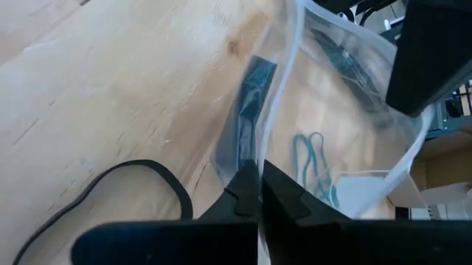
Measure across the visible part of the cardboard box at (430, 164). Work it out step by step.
Actual size ~ 11.2 cm
Edge pixels: (430, 140), (430, 205)
Size in the image = 205 - 140 = 65 px
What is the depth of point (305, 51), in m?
0.33
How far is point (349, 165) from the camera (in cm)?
35.8
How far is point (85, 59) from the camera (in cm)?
14.7
